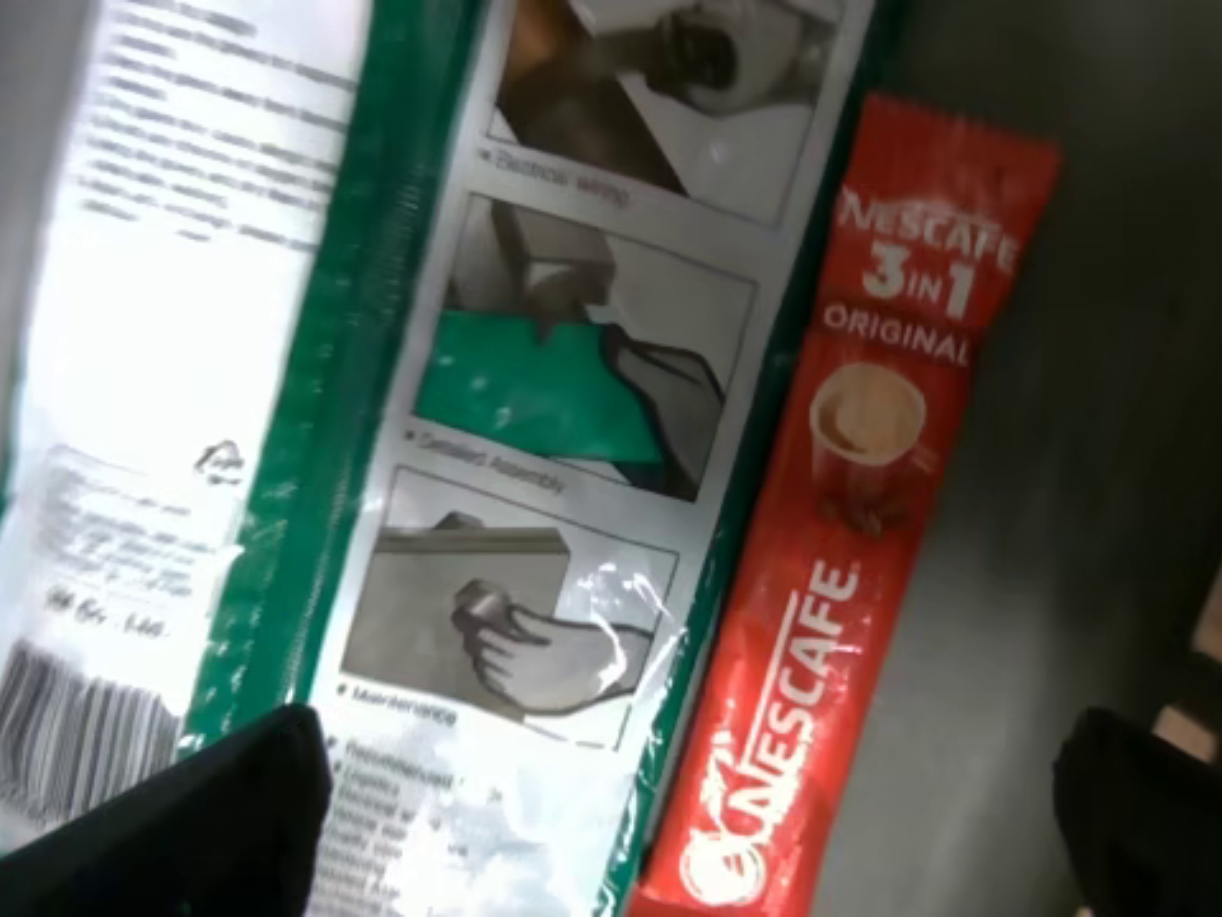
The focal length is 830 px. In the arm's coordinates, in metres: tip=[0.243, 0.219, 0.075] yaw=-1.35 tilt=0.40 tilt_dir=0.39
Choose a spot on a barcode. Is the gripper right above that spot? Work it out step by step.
Barcode: at (82, 734)
Going straight down, the gripper lands at: (703, 622)
Offset right in the picture ≈ -0.116 m
Offset up in the picture ≈ -0.023 m
Picture right, in the arm's axes = (cos(yaw), sin(yaw)) = (cos(-1.35), sin(-1.35)) = (0.219, -0.976)
Picture up, in the arm's axes = (-sin(yaw), cos(yaw)) = (0.976, 0.219)
Move = offset right × picture right + offset up × picture up = -0.116 × (0.219, -0.976) + (-0.023) × (0.976, 0.219) = (-0.048, 0.108) m
Target = tip + move = (0.243, 0.219) + (-0.048, 0.108) = (0.195, 0.327) m
Distance to move = √((-0.048)² + 0.108²) = 0.118 m
Lined up (within 0.02 m)? 0.118 ≥ 0.02, so no
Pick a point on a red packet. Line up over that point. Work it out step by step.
Red packet: at (948, 182)
Going straight down, the gripper lands at: (703, 622)
Offset right in the picture ≈ 0.041 m
Offset up in the picture ≈ 0.077 m
Picture right, in the arm's axes = (cos(yaw), sin(yaw)) = (cos(-1.35), sin(-1.35)) = (0.219, -0.976)
Picture up, in the arm's axes = (-sin(yaw), cos(yaw)) = (0.976, 0.219)
Move = offset right × picture right + offset up × picture up = 0.041 × (0.219, -0.976) + 0.077 × (0.976, 0.219) = (0.084, -0.023) m
Target = tip + move = (0.243, 0.219) + (0.084, -0.023) = (0.327, 0.196) m
Distance to move = √(0.084² + (-0.023)²) = 0.087 m
Lined up already (within 0.02 m)? 0.087 ≥ 0.02, so no
